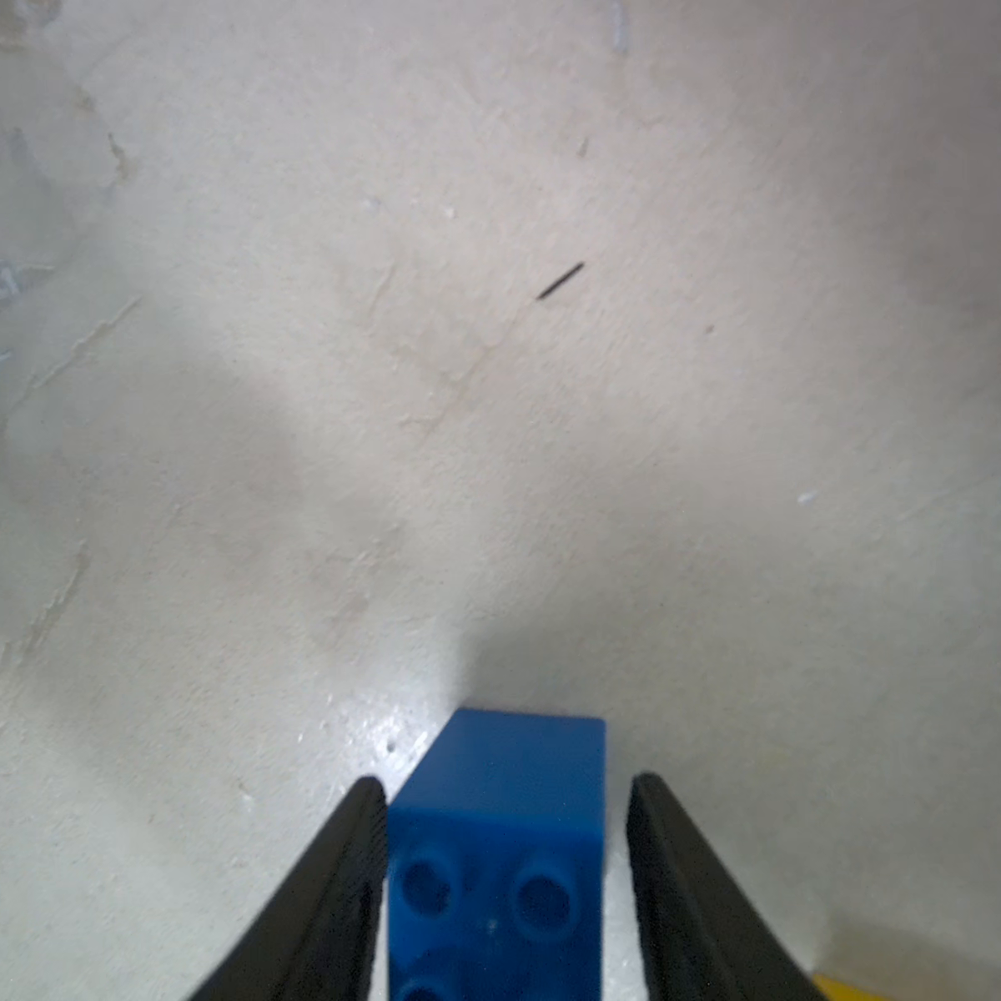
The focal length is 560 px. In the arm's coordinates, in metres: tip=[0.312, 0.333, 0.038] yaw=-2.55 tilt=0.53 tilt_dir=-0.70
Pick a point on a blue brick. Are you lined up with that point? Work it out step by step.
Blue brick: at (497, 840)
Going straight down, the gripper lands at: (510, 817)
Gap right in the image: about 0.001 m
Gap up in the image: about 0.004 m
Image right, in the arm's axes = (cos(yaw), sin(yaw)) = (cos(-2.55), sin(-2.55)) = (-0.830, -0.558)
Image up, in the arm's axes = (-sin(yaw), cos(yaw)) = (0.558, -0.830)
Move = gap right * image right + gap up * image up = 0.001 * (-0.830, -0.558) + 0.004 * (0.558, -0.830) = (0.001, -0.004) m
New position = tip + move = (0.312, 0.333) + (0.001, -0.004) = (0.313, 0.329) m
Length of the move = sqrt(0.001^2 + (-0.004)^2) = 0.004 m
Lined up (within 0.02 m)? 0.004 < 0.02, so yes
